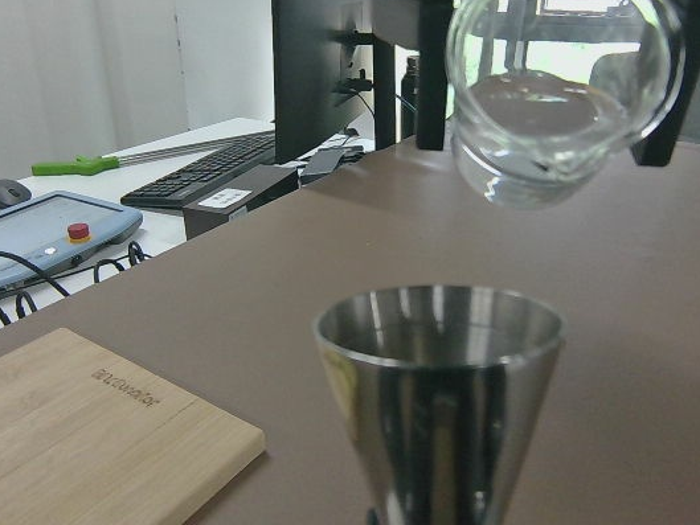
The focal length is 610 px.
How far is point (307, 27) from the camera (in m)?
0.920
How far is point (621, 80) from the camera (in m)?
0.132
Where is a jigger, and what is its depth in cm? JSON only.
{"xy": [438, 369], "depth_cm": 13.7}
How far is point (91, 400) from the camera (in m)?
0.449
